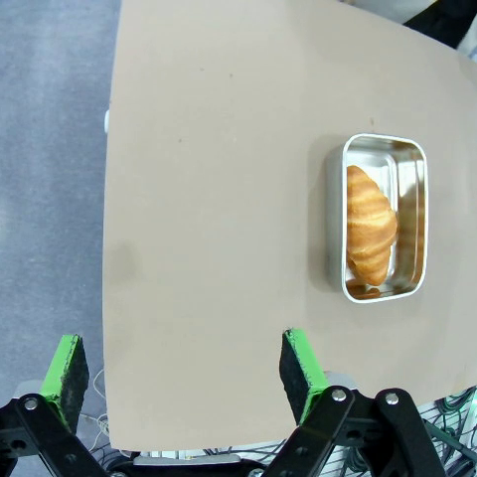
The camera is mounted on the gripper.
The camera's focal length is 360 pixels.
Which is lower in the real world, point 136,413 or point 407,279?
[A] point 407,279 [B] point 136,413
[B] point 136,413
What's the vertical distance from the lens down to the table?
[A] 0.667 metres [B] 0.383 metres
[B] 0.383 metres
